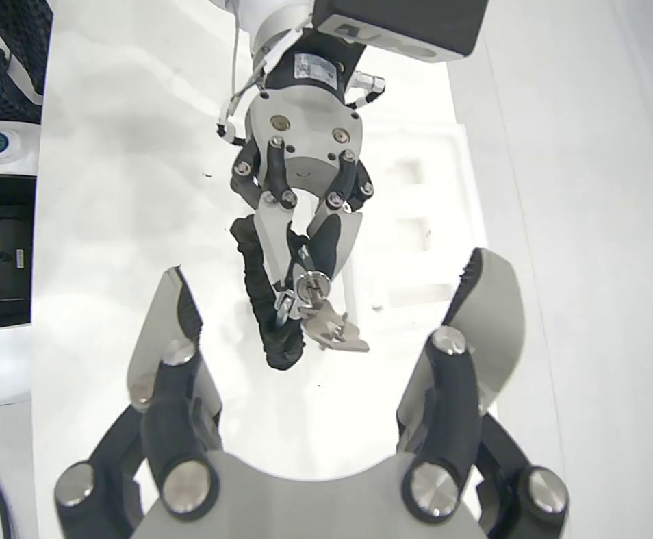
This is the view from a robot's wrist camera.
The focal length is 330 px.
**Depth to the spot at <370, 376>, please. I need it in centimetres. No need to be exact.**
The spot at <370, 376> sits about 45 centimetres away.

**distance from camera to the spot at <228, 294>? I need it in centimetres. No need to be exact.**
Maybe 43 centimetres.

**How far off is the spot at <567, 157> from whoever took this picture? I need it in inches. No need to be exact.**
53 inches.

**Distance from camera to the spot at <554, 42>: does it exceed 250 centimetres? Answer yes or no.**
No

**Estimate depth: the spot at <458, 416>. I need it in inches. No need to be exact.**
The depth is 3 inches.

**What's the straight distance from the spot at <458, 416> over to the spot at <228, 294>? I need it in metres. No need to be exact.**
About 0.39 metres, straight-line.

